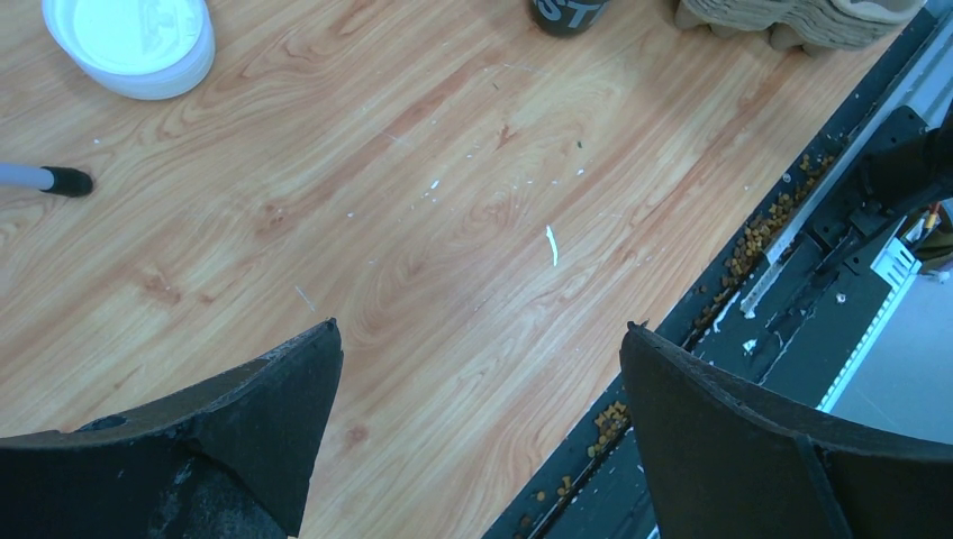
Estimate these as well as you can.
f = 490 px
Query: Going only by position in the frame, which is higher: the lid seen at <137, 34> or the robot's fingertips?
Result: The lid seen at <137, 34>.
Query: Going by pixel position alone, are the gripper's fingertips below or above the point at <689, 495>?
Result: Above.
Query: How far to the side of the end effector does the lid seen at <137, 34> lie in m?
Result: Left by 0.232 m.
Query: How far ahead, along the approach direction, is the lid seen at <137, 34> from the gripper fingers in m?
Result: 0.245 m.
